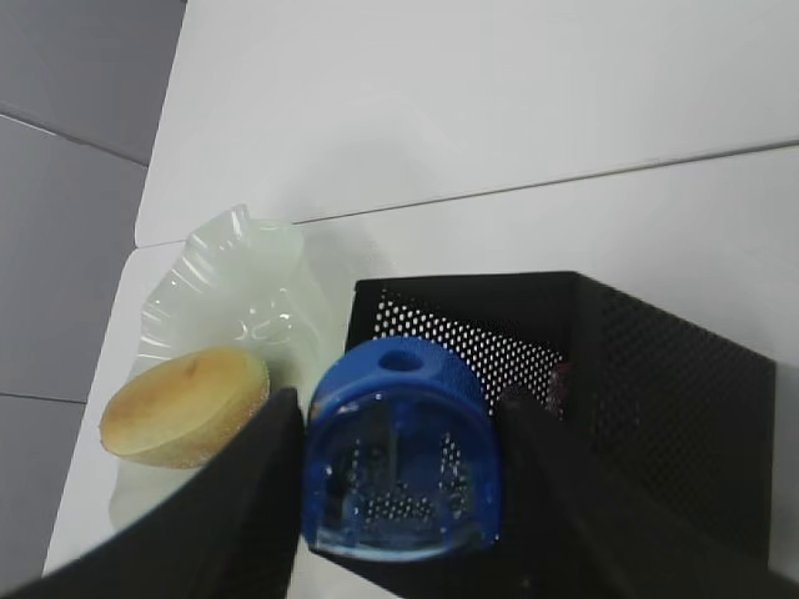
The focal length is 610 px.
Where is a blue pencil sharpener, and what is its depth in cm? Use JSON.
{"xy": [403, 471], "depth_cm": 10.1}
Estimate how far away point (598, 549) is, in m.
0.068
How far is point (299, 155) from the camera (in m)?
0.441
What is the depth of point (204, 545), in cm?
6.9
